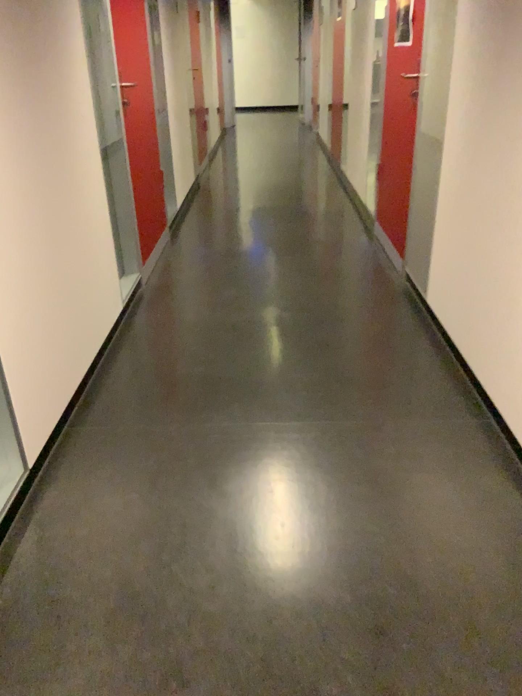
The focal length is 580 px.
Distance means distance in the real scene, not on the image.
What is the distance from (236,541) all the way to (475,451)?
0.85 m

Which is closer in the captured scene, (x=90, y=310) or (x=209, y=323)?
(x=90, y=310)

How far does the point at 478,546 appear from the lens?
5.05 ft

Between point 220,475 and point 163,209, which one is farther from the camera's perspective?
point 163,209

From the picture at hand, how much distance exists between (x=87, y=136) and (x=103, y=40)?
0.75 m

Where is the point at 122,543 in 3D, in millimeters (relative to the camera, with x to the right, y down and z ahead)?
(-374, 553, 1584)

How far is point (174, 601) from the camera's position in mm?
1417

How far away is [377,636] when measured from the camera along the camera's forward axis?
1.31m

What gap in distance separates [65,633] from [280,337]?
5.32ft

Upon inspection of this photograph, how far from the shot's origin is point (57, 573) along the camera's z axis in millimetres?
1497

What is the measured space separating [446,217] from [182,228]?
2416 millimetres

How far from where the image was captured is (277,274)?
348cm

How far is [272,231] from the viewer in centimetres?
437

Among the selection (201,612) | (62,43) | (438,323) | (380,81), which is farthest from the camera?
(380,81)

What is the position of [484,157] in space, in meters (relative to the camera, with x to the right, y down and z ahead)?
(0.78, -0.64, 2.03)

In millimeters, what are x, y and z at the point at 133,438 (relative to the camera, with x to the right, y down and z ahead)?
(-440, 339, 2025)

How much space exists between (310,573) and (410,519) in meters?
0.35

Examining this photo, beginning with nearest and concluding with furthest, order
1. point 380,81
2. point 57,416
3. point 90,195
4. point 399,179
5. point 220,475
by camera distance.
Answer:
point 220,475, point 57,416, point 90,195, point 399,179, point 380,81

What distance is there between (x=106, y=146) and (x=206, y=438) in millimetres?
1598

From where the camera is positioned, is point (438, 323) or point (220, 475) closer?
point (220, 475)

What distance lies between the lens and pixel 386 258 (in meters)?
3.60

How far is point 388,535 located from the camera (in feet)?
5.19

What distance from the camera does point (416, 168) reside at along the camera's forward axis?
2969 millimetres
